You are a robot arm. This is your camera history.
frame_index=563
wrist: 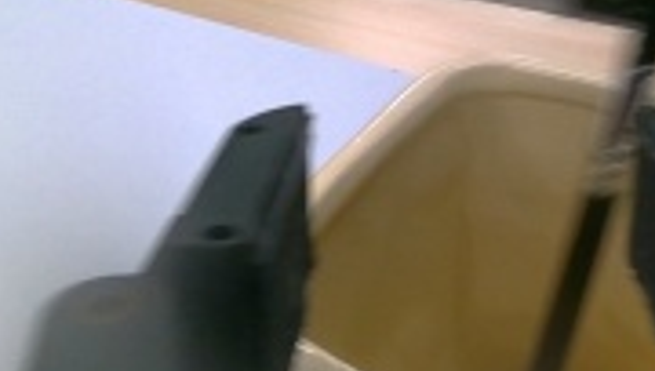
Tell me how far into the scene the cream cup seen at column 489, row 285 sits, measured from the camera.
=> 0.19 m
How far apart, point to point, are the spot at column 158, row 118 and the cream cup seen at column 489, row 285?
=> 0.21 m
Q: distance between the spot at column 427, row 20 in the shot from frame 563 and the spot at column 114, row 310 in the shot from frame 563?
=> 0.37 m
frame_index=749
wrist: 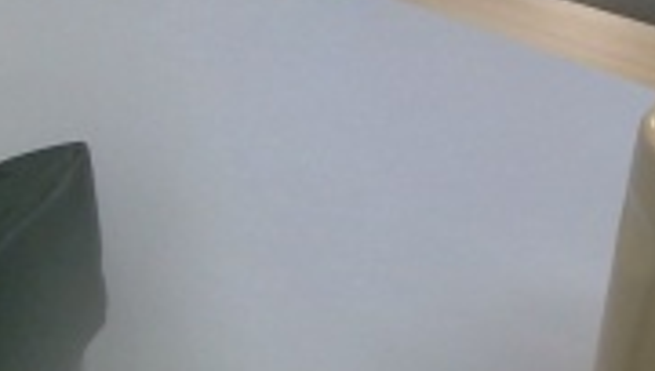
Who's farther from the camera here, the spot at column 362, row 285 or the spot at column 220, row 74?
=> the spot at column 220, row 74
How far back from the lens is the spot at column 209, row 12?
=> 0.46 m
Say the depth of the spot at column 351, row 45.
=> 0.42 m
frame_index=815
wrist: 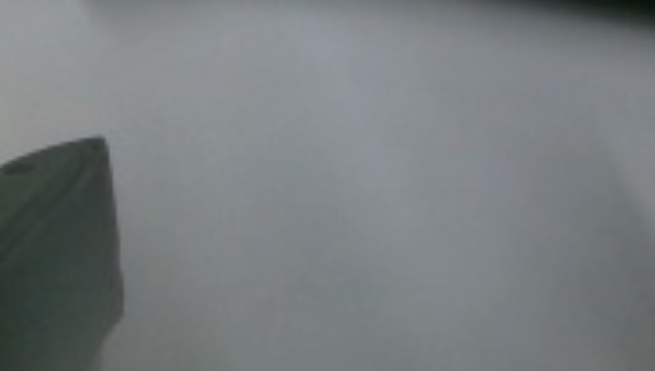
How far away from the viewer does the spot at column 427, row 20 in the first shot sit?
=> 0.42 m
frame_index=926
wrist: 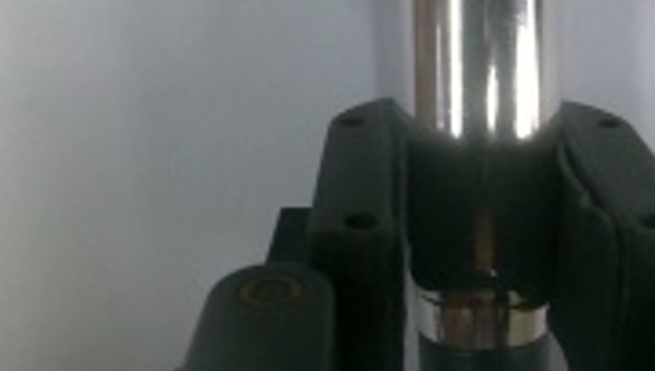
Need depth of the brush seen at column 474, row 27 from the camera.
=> 0.08 m
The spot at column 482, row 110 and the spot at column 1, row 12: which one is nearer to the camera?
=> the spot at column 482, row 110
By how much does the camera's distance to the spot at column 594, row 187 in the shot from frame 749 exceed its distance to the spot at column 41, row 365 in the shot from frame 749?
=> 0.23 m
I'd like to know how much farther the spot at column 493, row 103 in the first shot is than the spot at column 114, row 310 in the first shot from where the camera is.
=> 0.09 m
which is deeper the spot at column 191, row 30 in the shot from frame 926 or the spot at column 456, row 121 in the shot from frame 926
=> the spot at column 191, row 30 in the shot from frame 926
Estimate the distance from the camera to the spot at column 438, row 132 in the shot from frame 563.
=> 0.16 m
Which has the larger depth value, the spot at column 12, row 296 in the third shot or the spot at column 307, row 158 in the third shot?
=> the spot at column 307, row 158 in the third shot
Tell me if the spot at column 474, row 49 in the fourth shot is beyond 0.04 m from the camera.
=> yes
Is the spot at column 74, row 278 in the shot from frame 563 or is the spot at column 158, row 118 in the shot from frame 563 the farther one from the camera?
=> the spot at column 158, row 118 in the shot from frame 563
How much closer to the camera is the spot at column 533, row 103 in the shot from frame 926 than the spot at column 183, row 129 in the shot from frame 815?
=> 0.09 m
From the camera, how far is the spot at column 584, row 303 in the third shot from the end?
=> 0.26 m
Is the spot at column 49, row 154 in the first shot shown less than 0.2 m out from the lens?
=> no
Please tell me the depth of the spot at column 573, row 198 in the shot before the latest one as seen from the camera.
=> 0.15 m
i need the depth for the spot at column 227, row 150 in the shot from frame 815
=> 0.16 m
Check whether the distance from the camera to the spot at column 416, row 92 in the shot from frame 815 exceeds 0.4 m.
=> no
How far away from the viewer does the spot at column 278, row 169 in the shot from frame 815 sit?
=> 0.16 m
